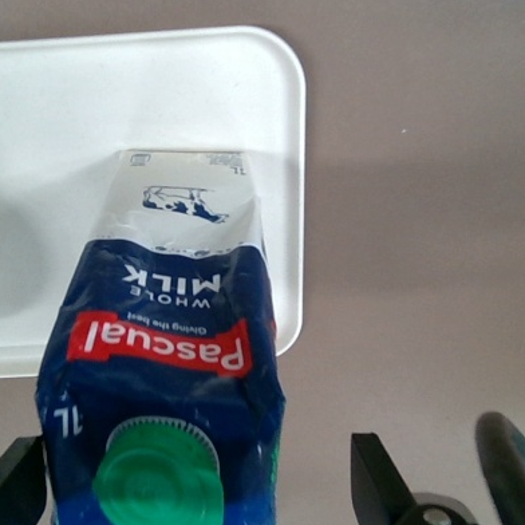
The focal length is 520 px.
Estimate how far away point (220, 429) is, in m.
0.127
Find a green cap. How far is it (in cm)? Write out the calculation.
Position in the image: (157, 496)
Edges: (93, 481), (221, 481)
Size in the image = 221 - 93 = 128 px
Real size ≈ 3.2 cm
Depth = focal length · real size / size in the image = 520 · 3.2 / 128 = 13.0 cm
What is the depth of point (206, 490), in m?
0.125
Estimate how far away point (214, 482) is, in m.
0.125
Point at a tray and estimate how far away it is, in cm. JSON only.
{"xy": [68, 106], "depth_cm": 29.0}
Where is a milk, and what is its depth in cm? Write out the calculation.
Position in the image: (161, 387)
Edges: (42, 361), (276, 361)
Size in the image = 276 - 42 = 234 px
Real size ≈ 6.4 cm
Depth = focal length · real size / size in the image = 520 · 6.4 / 234 = 14.2 cm
